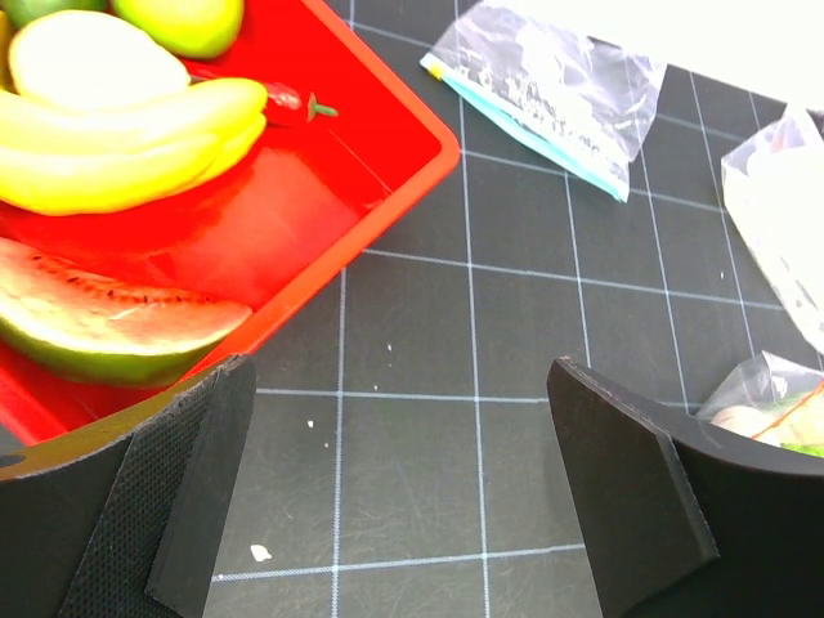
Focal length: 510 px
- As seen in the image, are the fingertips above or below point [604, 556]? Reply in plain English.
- The fingertips appear above point [604, 556] in the image.
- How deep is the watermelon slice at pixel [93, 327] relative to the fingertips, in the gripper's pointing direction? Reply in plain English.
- The gripper's remaining advance to be level with the watermelon slice at pixel [93, 327] is 8.0 centimetres.
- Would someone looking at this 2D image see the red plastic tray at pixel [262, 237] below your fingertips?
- Nope.
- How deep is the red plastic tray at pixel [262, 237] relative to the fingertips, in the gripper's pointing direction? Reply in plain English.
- The gripper's remaining advance to be level with the red plastic tray at pixel [262, 237] is 18.3 centimetres.
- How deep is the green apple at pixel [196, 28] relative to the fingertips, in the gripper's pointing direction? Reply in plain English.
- The gripper's remaining advance to be level with the green apple at pixel [196, 28] is 26.3 centimetres.
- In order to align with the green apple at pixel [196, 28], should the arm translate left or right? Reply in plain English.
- In the photo, the green apple at pixel [196, 28] is found to the left of the gripper.
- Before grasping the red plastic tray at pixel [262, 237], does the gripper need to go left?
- yep
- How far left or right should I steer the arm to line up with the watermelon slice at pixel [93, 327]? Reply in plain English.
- With respect to the gripper tips, the lateral displacement of the watermelon slice at pixel [93, 327] is 16.3 centimetres to the left.
